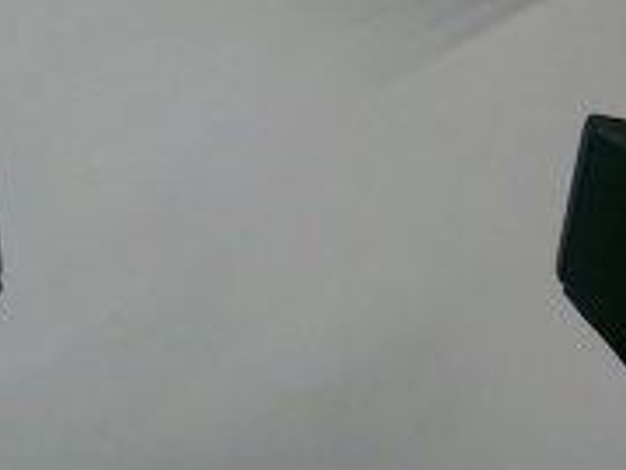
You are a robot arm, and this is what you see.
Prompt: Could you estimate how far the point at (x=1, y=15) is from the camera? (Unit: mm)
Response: Around 298 millimeters.

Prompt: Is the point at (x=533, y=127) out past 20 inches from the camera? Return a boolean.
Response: False

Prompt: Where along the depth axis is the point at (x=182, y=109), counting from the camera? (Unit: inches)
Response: Around 10.3 inches.

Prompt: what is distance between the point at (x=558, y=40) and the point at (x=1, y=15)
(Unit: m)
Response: Around 0.224 meters.

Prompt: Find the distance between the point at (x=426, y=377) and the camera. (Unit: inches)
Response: Around 7.7 inches.

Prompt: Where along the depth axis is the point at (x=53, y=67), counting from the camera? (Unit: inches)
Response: Around 10.8 inches.

